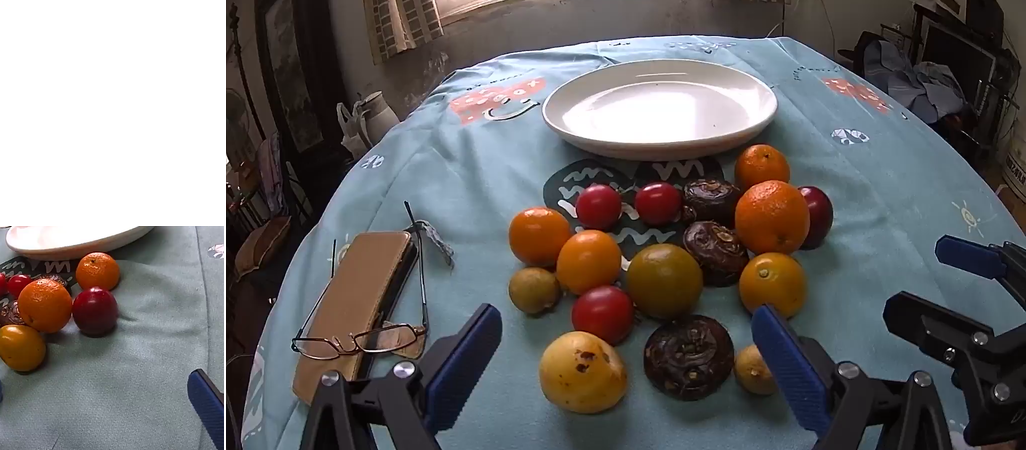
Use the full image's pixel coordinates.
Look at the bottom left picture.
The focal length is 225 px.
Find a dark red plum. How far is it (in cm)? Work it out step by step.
Position in the image: (95, 311)
Endpoints: (85, 290), (106, 334)
Span in the image = √((106 − 85)² + (334 − 290)²) = 49 px
Real span ≈ 4.1 cm
Distance from the camera = focal length × real span ÷ span in the image = 225 × 4.1 ÷ 49 = 18.8 cm
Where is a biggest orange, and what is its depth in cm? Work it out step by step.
Position in the image: (44, 305)
Endpoints: (30, 283), (60, 330)
Span in the image = √((60 − 30)² + (330 − 283)²) = 56 px
Real span ≈ 4.6 cm
Distance from the camera = focal length × real span ÷ span in the image = 225 × 4.6 ÷ 56 = 18.5 cm
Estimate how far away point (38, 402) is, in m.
0.149
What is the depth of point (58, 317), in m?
0.175
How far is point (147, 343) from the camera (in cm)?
17.0
